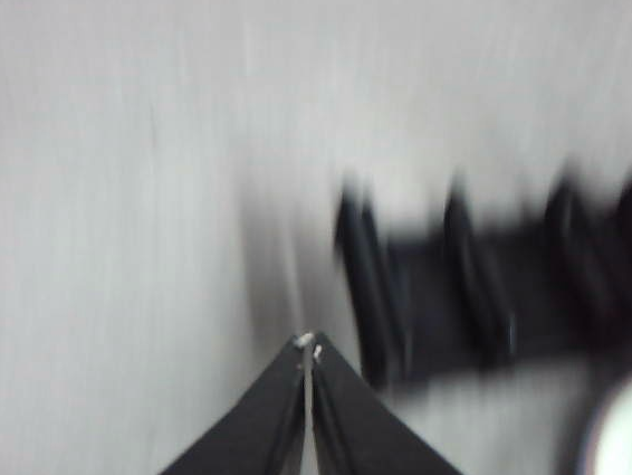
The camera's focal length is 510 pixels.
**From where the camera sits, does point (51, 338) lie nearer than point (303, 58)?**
Yes.

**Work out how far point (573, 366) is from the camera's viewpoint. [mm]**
~359 millimetres.

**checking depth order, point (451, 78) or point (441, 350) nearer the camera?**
Point (441, 350).

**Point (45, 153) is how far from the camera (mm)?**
~429 millimetres.

